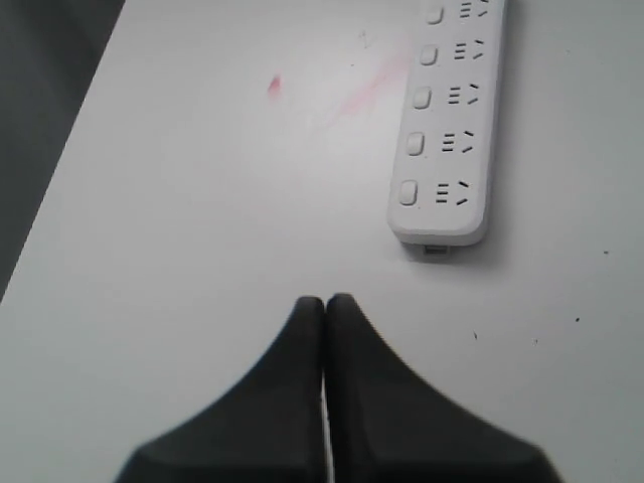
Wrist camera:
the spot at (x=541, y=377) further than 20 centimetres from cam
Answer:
yes
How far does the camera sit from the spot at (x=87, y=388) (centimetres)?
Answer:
47.6 centimetres
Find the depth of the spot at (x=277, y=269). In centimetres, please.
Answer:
43.2 centimetres
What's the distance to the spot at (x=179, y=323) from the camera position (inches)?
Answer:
18.0 inches
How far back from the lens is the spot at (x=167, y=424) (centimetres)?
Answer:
42.3 centimetres
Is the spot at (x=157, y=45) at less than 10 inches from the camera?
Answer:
no
